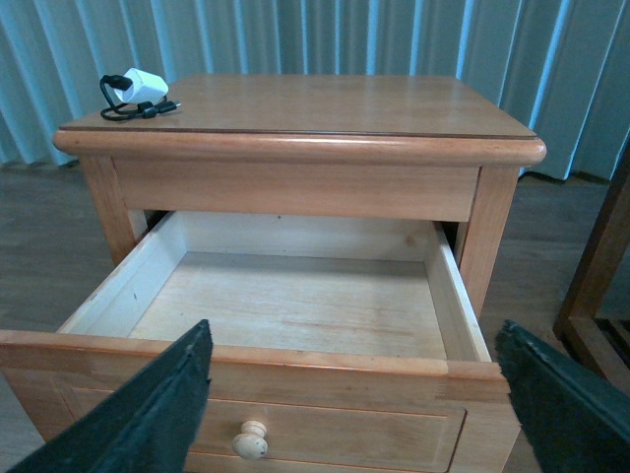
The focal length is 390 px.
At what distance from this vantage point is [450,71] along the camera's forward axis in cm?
137.4

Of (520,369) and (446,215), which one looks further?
(446,215)

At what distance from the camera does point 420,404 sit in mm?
260

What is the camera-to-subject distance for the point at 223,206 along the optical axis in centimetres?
42.5

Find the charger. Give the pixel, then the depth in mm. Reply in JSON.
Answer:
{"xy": [135, 90], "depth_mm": 411}

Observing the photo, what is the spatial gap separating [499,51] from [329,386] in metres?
1.468

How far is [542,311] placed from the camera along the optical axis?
918mm

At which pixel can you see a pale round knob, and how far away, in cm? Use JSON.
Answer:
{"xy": [249, 440], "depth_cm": 27.3}

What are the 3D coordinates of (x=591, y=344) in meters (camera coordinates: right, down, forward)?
(0.533, 0.199, 0.750)

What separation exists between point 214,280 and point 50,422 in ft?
0.738

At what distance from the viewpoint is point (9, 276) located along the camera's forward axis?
106.1 centimetres

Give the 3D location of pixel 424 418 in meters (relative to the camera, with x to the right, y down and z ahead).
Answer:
(0.075, 0.121, 0.266)

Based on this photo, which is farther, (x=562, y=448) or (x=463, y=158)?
(x=463, y=158)

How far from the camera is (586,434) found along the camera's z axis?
0.239ft

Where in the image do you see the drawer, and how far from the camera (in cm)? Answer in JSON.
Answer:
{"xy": [295, 364], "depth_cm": 25.3}

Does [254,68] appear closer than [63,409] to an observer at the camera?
No

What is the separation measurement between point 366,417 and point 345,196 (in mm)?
214

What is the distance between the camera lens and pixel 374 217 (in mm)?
415

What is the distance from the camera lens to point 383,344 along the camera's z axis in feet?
1.328

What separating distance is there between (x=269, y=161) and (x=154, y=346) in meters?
0.204
